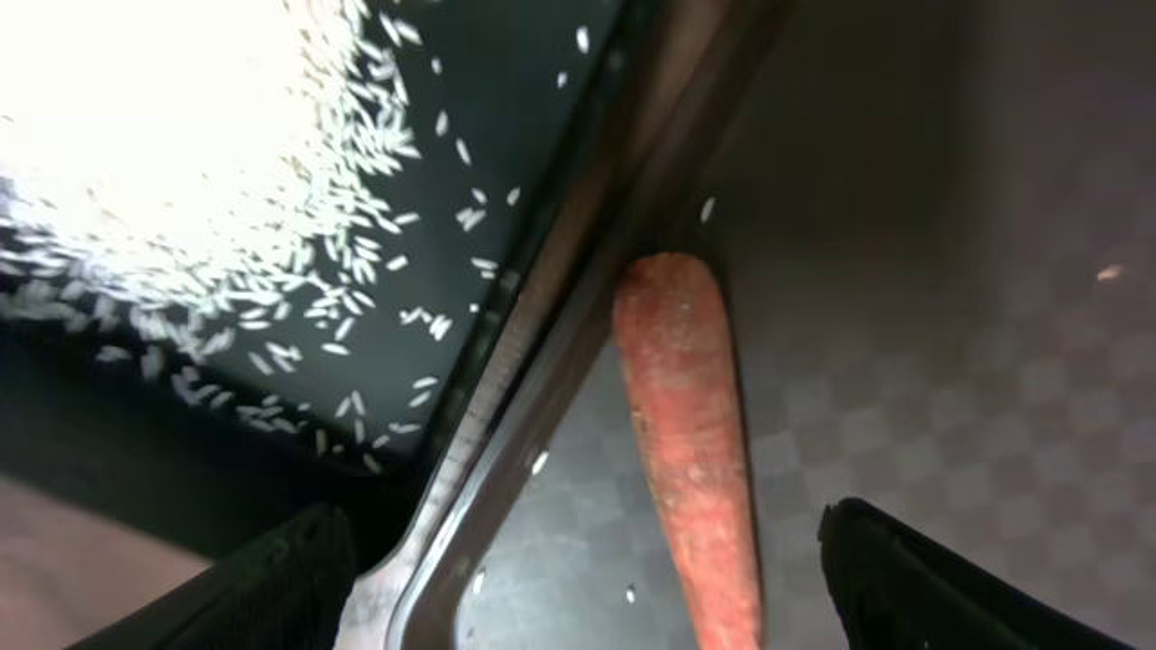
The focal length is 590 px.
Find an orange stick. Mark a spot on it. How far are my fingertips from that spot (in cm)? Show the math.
Where the fingertips would meet: at (576, 534), depth: about 9.5 cm
Orange stick: at (672, 333), depth: about 12.9 cm
Ahead = object depth - fingertip depth = 12.9 - 9.5 = 3.4 cm
Right of the fingertips: about 2.1 cm
Down from the fingertips: about -3.2 cm
Total distance = sqrt(ahead^2 + right^2 + down^2) = sqrt(3.4^2 + 2.1^2 + (-3.2)^2) = 5.1 cm
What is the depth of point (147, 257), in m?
0.151
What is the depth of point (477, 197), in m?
0.150
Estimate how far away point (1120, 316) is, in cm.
15.5
